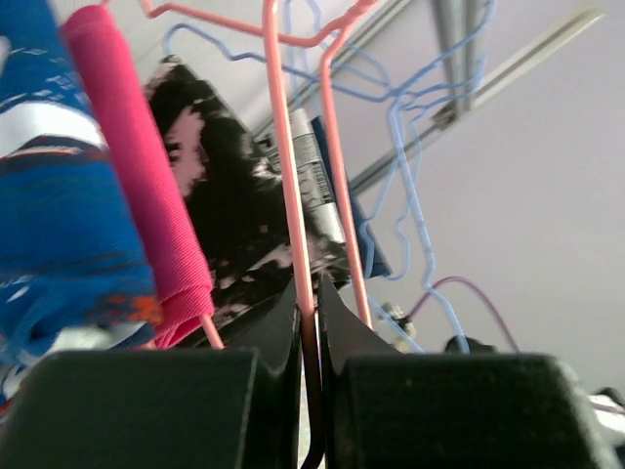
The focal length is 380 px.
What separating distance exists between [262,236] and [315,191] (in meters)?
0.156

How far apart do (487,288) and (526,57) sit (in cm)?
47.6

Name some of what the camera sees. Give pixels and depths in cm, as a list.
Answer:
- pink trousers [138,176]: 20.7 cm

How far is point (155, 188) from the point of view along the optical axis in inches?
8.22

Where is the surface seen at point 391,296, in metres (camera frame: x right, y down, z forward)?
(0.188, 0.147, 0.955)

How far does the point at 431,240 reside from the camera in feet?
2.907

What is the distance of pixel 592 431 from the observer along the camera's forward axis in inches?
1.20

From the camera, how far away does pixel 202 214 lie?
14.61 inches

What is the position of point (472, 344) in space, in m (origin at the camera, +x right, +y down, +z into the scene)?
(0.203, 0.139, 0.493)

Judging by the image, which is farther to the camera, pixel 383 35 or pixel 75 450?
pixel 383 35

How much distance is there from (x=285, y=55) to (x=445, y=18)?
577mm

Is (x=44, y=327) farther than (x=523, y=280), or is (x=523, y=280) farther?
(x=523, y=280)

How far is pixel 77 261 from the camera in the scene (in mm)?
137

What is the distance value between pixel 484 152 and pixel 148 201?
772 mm

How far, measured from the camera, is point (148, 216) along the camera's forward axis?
0.202 metres

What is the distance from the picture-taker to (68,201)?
0.473 feet

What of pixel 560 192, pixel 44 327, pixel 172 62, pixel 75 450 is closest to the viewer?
pixel 75 450

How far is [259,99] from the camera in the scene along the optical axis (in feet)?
2.835
